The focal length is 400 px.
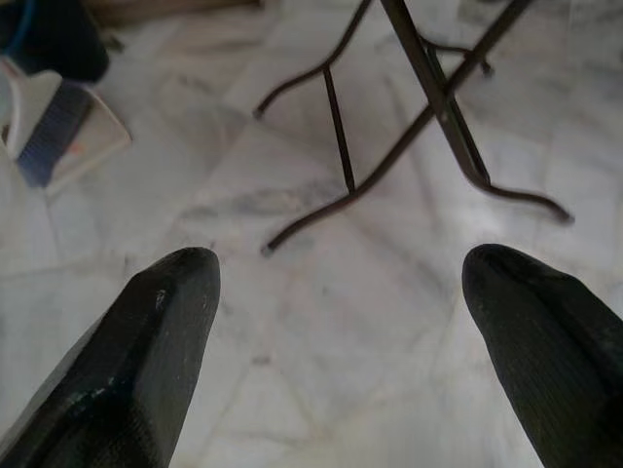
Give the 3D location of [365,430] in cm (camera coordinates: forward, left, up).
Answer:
(67.5, -8.5, -33.6)

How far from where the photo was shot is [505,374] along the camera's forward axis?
0.08m

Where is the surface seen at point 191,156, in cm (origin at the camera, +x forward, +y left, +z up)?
(100.2, 31.5, 19.4)

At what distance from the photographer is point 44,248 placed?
90.5 cm

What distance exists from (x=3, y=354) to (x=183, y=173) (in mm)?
535

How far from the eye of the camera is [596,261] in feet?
2.60

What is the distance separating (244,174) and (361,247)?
1.108 feet

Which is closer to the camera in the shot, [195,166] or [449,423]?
[449,423]

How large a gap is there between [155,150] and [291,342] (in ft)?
2.02

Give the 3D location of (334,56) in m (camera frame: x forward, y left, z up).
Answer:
(0.911, -0.043, 0.408)

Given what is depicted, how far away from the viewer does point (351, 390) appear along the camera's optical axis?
0.71m

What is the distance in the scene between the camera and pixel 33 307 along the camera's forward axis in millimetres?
846

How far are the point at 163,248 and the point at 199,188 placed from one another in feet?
0.55

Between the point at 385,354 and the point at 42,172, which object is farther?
the point at 42,172

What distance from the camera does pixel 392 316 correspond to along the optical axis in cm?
77.4

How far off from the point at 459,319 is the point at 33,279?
2.989 feet

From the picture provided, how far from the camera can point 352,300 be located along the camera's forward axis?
0.80 meters

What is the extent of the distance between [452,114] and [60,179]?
95.1 centimetres

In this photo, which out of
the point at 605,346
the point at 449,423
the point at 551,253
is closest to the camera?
the point at 605,346

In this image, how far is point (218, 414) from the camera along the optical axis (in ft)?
2.34

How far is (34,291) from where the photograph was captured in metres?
0.86

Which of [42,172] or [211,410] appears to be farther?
[42,172]

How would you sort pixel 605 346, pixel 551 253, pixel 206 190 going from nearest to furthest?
pixel 605 346
pixel 551 253
pixel 206 190
